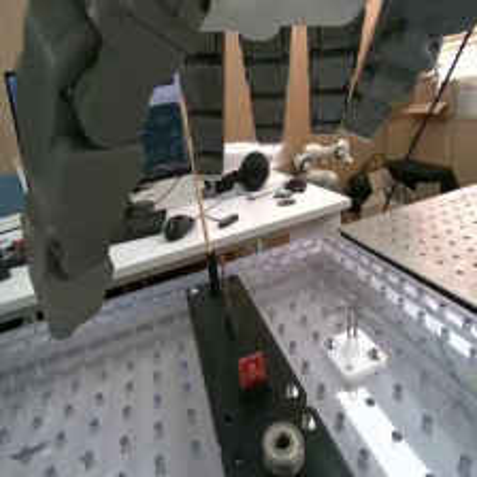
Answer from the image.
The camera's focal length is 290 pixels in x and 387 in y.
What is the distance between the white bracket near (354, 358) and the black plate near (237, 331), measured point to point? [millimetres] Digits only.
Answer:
108
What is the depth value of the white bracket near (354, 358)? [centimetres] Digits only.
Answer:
23.4
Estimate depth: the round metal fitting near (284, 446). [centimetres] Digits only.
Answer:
17.3
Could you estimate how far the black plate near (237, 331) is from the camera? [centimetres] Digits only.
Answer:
28.5
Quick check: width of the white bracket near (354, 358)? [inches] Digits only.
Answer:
1.5
